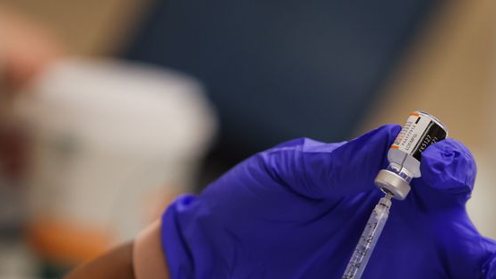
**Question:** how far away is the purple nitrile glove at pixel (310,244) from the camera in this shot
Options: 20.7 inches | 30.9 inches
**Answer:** 30.9 inches

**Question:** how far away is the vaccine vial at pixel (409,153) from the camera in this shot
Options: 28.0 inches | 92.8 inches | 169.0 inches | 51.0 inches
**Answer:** 28.0 inches

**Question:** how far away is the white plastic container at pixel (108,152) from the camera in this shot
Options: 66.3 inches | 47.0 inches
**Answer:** 47.0 inches

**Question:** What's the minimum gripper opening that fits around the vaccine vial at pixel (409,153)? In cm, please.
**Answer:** 1.4 centimetres

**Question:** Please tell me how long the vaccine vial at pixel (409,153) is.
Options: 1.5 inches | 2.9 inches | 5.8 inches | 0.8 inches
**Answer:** 1.5 inches

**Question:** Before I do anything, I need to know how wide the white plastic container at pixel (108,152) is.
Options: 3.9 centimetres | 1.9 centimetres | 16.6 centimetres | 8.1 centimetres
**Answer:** 16.6 centimetres

